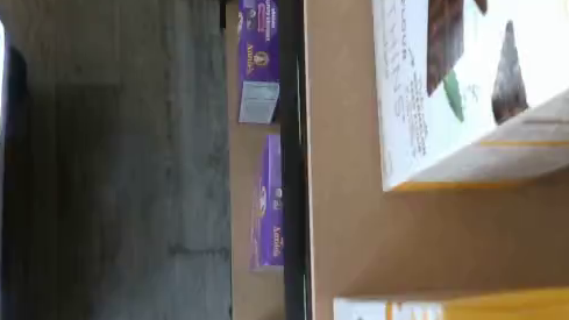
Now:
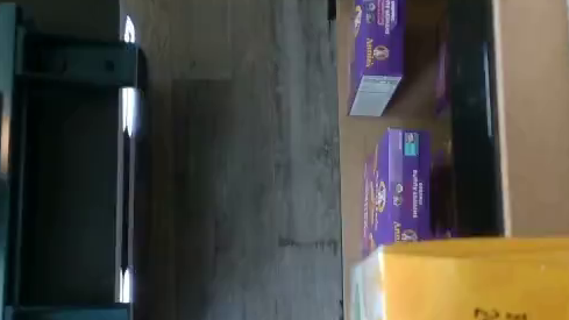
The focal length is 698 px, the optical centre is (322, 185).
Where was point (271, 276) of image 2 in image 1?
[160, 285]
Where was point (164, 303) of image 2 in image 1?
[45, 315]
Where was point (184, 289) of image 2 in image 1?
[67, 300]
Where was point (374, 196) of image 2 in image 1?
[257, 201]
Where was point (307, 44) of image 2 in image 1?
[199, 51]
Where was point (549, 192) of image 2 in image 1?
[351, 180]
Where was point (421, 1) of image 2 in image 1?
hidden
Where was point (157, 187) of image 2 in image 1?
[39, 195]
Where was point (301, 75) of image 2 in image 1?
[193, 82]
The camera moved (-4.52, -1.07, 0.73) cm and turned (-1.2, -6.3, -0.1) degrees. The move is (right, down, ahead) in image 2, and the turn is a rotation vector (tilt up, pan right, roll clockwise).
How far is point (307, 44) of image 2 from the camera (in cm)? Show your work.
In image 1: (199, 51)
Lens distortion: small
Without the rotation = (199, 51) rotated by (1.2, 6.3, 0.1) degrees = (277, 37)
Parallax in x = 277 − 307 = -30 px
Pixels from centre = 277 − 322 = -45 px
Depth = (focal length × move right − pixels from centre × move ahead) / parallax = (698 × (-4.52) − (-45) × 0.73) / (-30) = (-3154.96 − (-32.85)) / (-30) = -3122.11 / (-30) = 104.1 cm
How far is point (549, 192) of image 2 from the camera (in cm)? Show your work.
In image 1: (351, 180)
Lens distortion: small
Without the rotation = (351, 180) rotated by (1.2, 6.3, 0.1) degrees = (429, 165)
Parallax in x = 429 − 549 = -120 px
Pixels from centre = 429 − 322 = 107 px
Depth = (focal length × move right − pixels from centre × move ahead) / parallax = (698 × (-4.52) − 107 × 0.73) / (-120) = (-3154.96 − 78.11) / (-120) = -3233.07 / (-120) = 26.9 cm
